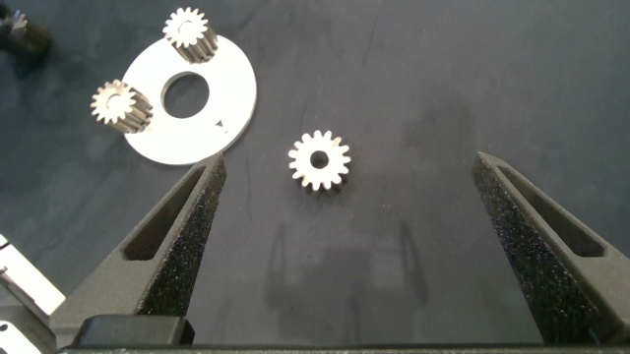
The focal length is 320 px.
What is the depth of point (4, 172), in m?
0.315
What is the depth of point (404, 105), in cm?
29.5
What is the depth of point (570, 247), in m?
0.085
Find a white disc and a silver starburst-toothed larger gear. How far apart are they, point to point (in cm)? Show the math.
White disc: at (175, 142), depth: about 30.1 cm
Silver starburst-toothed larger gear: at (320, 160), depth: about 27.4 cm
Difference across the image: about 13.8 cm
Depth difference = 30.1 - 27.4 = 2.7 cm
Distance = sqrt(difference across the image^2 + depth difference^2) = sqrt(13.8^2 + 2.7^2) = 14.1 cm
